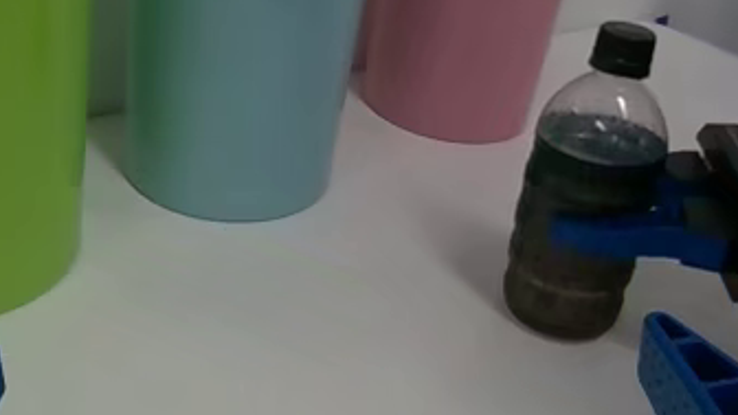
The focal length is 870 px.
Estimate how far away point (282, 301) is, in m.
0.467
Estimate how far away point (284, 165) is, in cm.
51.8
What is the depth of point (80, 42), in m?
0.407
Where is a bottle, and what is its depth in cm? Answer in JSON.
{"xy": [605, 139], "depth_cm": 39.8}
